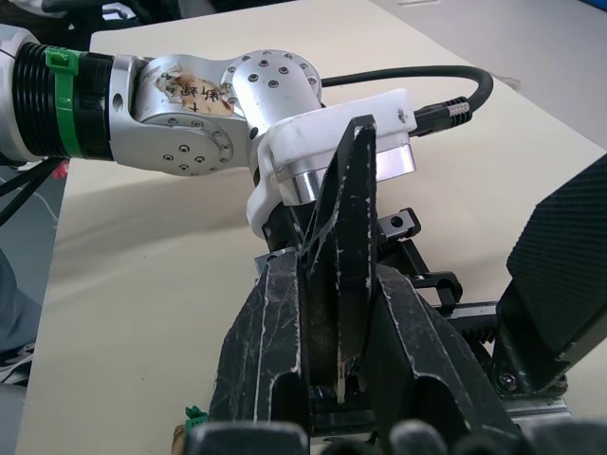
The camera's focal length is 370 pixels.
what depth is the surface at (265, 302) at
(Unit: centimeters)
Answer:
around 6.8 centimeters
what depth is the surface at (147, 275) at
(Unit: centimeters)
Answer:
around 21.5 centimeters
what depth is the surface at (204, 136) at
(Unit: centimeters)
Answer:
around 19.6 centimeters
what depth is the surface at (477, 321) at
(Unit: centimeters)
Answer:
around 11.7 centimeters
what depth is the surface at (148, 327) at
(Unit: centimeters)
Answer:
around 19.1 centimeters
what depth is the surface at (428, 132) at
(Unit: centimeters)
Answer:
around 13.5 centimeters
